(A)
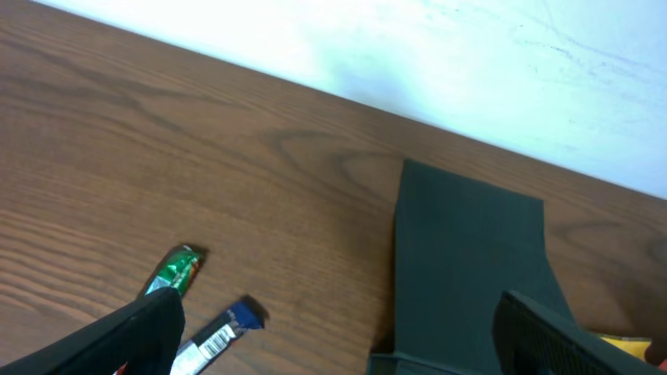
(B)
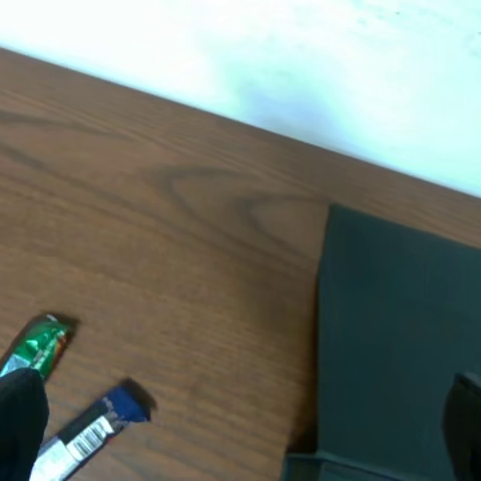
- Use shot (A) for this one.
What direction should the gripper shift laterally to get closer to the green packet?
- left
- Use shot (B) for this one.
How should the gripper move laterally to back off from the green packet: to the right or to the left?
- right
